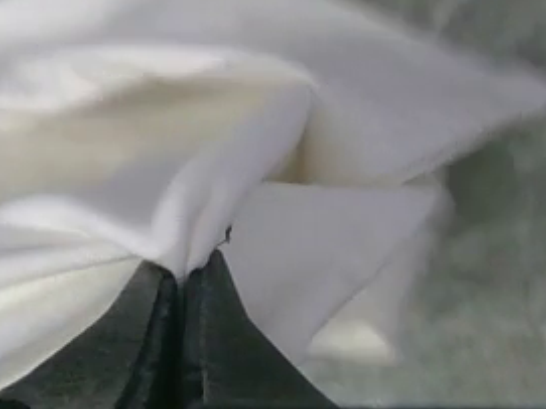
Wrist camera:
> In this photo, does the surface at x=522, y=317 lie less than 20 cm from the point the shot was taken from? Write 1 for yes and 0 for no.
0
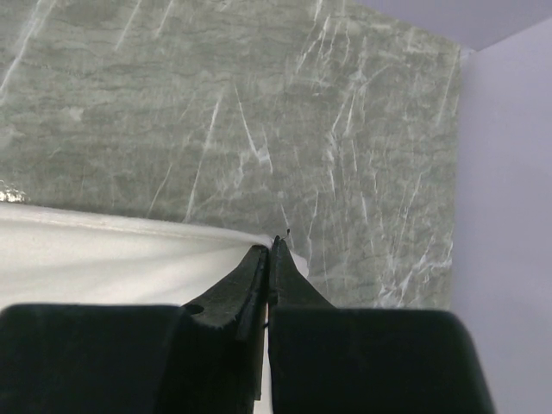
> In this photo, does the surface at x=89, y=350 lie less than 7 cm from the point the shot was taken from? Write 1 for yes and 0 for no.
1
